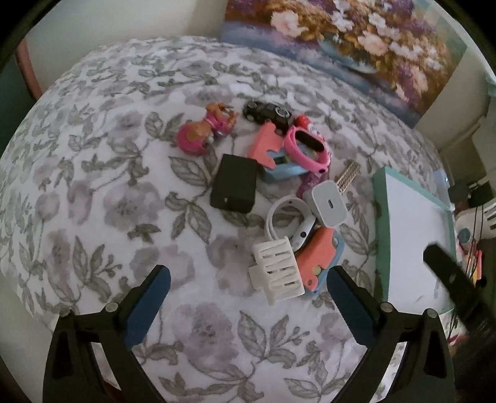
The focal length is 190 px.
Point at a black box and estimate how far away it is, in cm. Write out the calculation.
Position in the image: (235, 183)
Opposite edges: (228, 211), (242, 157)
Span in pixels = sqrt((242 - 228)**2 + (211 - 157)**2) = 56 px
True span ~ 5.7 cm
Depth = focal length * true span / span in pixels = 190 * 5.7 / 56 = 19.3 cm
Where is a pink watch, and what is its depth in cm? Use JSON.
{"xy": [306, 148], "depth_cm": 22.3}
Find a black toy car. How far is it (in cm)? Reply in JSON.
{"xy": [268, 112], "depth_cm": 22.2}
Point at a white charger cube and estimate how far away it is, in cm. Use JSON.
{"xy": [329, 204], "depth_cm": 16.2}
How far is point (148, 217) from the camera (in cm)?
17.9
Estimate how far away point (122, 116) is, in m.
0.210
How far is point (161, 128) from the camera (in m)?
0.215
